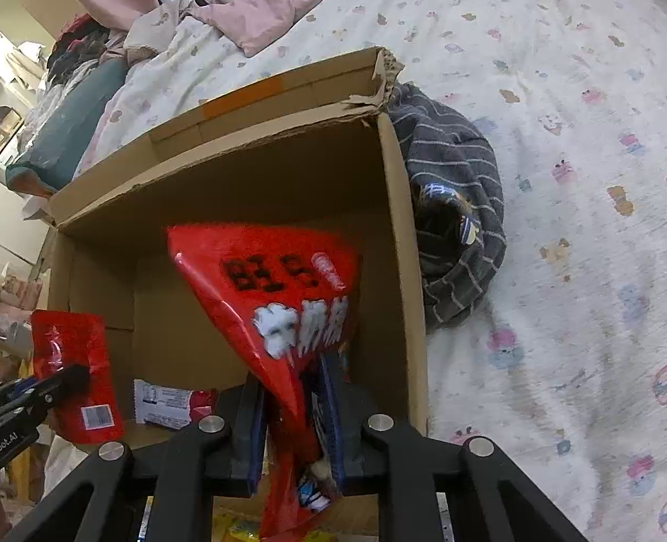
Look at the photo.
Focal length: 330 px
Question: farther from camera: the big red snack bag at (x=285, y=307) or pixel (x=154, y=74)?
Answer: Ranking the big red snack bag at (x=285, y=307) and pixel (x=154, y=74) by depth, the farther comes out as pixel (x=154, y=74).

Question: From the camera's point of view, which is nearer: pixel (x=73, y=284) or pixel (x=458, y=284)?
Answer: Looking at pixel (x=73, y=284) and pixel (x=458, y=284), what sits nearer the lens is pixel (x=458, y=284).

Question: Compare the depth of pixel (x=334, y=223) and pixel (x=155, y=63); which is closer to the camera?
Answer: For pixel (x=334, y=223) versus pixel (x=155, y=63), closer to the camera is pixel (x=334, y=223).

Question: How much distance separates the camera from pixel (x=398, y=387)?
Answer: Pixel (x=398, y=387) sits 195 mm from the camera.

